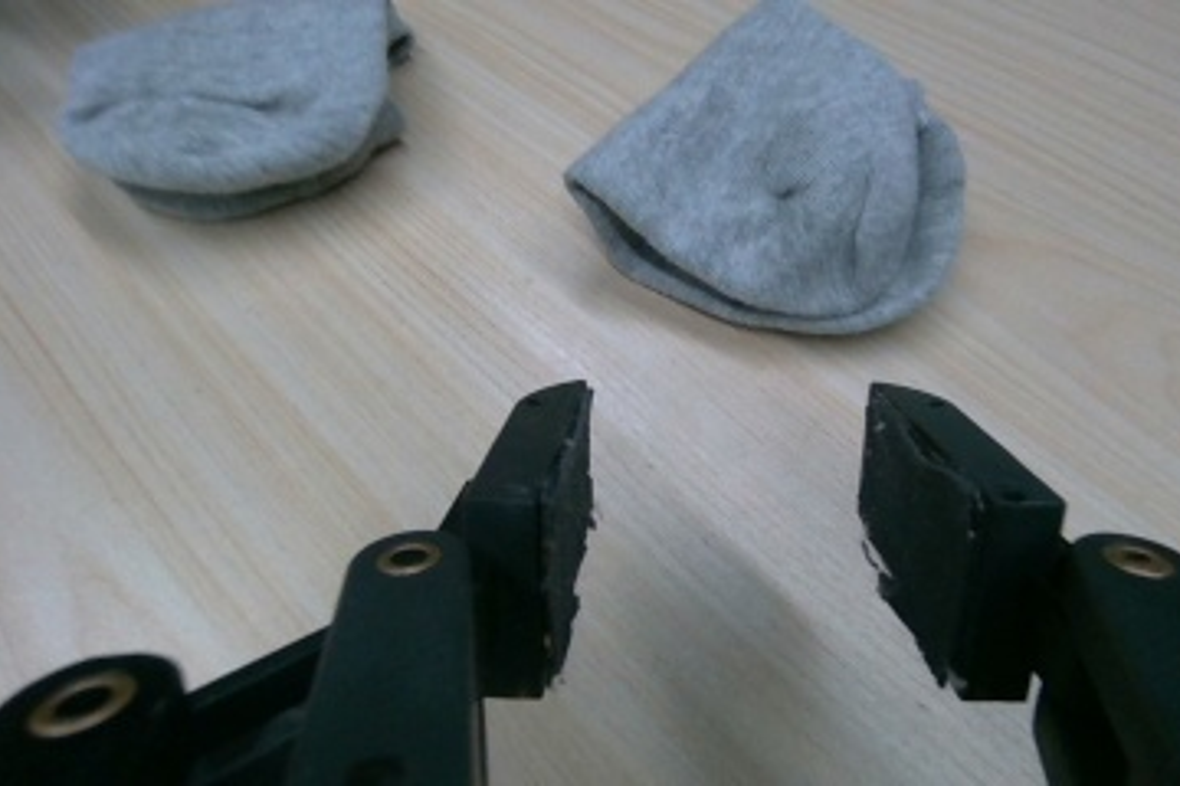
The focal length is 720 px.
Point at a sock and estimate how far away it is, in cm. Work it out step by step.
Position in the image: (768, 188)
Endpoints: (678, 76), (892, 320)
Apparent span = √((892 - 678)² + (320 - 76)²) = 325 px
Physical span ≈ 7.4 cm
Depth = focal length · physical span / apparent span = 720 · 7.4 / 325 = 16.4 cm
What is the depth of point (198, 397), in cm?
14.2
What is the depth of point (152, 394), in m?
0.142
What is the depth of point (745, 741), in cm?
11.2
